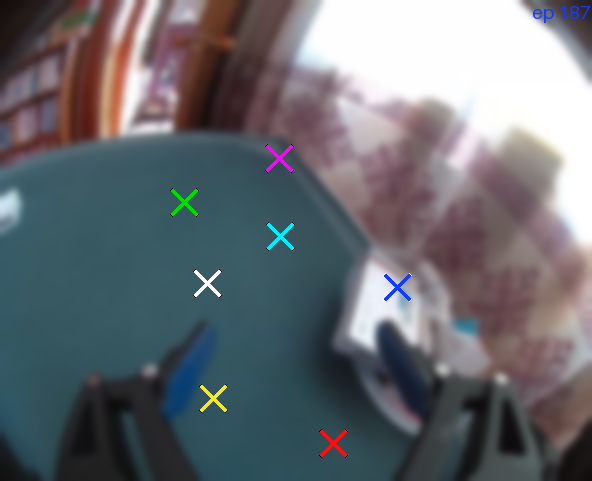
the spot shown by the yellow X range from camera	0.131 metres
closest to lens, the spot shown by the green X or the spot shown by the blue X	the spot shown by the blue X
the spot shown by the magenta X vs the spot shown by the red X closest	the spot shown by the red X
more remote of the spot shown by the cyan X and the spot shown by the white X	the spot shown by the cyan X
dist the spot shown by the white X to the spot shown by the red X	0.171 metres
